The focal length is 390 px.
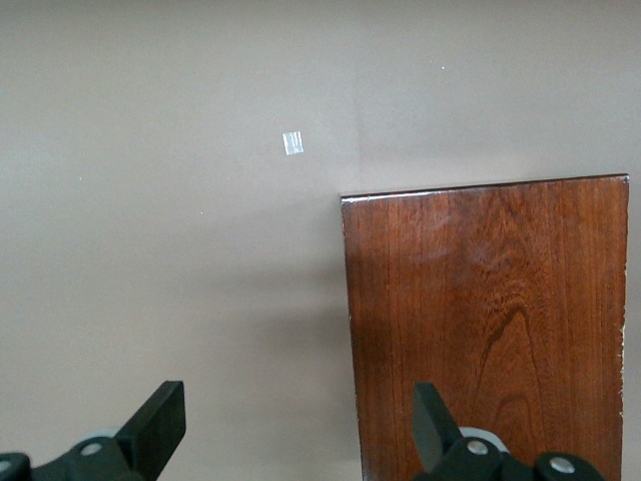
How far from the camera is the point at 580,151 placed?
1.762ft

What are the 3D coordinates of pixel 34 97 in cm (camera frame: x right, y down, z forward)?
(-41.1, -20.9, 54.7)

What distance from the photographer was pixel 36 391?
612 mm

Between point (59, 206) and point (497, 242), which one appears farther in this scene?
point (59, 206)

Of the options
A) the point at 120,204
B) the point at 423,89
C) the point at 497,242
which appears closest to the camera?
the point at 497,242

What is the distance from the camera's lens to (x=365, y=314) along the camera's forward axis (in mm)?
363

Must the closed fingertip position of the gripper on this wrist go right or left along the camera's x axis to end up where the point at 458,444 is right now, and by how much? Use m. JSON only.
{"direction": "right", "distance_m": 0.047}

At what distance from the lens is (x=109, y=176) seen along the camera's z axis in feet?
1.84

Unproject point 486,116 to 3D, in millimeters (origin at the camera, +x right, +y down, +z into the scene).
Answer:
(225, -177, 534)

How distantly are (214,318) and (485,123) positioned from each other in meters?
0.48

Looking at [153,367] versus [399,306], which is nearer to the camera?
[399,306]

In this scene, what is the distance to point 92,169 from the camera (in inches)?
22.03

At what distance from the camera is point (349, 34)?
524 millimetres

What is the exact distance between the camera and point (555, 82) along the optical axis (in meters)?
0.53

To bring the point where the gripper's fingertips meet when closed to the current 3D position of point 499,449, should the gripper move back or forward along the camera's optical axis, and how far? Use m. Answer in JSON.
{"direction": "back", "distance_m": 0.059}

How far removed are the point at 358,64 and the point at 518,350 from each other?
1.335 feet

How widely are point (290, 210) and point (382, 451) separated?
0.33 meters

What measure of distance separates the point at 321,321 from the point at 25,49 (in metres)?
0.57

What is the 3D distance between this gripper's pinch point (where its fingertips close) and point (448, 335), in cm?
23.8

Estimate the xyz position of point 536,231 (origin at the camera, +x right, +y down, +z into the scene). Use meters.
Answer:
(0.192, -0.012, 0.347)

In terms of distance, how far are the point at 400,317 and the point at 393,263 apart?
0.171 feet

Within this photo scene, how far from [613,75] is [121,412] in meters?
0.87

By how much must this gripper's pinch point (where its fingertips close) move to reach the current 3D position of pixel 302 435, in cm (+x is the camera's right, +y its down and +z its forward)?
(-2.2, 23.9, 44.6)

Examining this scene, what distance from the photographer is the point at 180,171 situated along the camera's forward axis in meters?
0.56

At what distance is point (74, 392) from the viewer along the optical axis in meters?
0.61

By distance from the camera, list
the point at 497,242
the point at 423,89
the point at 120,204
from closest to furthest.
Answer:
the point at 497,242 < the point at 423,89 < the point at 120,204
